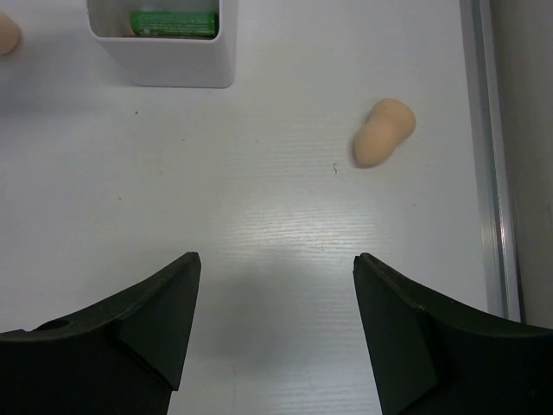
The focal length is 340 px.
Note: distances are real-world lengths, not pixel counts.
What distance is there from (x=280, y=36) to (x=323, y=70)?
52 millimetres

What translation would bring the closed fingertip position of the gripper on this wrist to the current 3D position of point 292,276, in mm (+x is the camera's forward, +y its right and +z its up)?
(138, 11, -33)

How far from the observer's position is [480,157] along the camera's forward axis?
0.310 m

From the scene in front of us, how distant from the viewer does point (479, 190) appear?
11.86 inches

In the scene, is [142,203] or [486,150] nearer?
[142,203]

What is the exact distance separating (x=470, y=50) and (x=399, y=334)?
0.326 metres

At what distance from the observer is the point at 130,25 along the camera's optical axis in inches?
10.76

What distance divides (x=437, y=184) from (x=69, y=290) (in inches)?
12.92

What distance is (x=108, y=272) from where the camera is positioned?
285mm

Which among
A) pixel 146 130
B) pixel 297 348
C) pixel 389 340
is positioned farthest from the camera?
pixel 146 130

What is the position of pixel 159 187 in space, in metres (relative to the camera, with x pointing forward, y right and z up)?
(0.294, -0.107, 0.021)

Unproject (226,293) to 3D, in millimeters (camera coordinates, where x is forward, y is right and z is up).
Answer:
(284, -47, -68)

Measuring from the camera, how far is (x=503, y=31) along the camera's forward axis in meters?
0.330

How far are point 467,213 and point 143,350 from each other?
11.37 inches

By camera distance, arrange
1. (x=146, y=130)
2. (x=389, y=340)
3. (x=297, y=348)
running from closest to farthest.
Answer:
(x=389, y=340) < (x=297, y=348) < (x=146, y=130)

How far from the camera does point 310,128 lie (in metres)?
0.303

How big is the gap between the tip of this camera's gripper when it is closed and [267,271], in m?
0.141

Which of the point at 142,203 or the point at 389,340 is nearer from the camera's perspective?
the point at 389,340

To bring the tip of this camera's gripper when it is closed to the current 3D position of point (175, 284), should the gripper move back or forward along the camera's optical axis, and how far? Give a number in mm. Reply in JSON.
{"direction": "back", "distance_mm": 33}

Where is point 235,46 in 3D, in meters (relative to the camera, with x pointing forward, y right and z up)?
(0.307, -0.043, 0.150)

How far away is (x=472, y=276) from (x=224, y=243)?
0.701 feet

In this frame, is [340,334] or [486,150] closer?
[340,334]

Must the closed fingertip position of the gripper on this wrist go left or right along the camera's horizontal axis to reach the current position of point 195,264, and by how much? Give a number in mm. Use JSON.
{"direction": "left", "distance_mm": 34}

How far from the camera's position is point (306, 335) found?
281 millimetres

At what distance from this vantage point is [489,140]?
1.043 ft

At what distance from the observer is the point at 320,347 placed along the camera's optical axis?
0.280 meters

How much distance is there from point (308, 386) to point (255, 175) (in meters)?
0.181
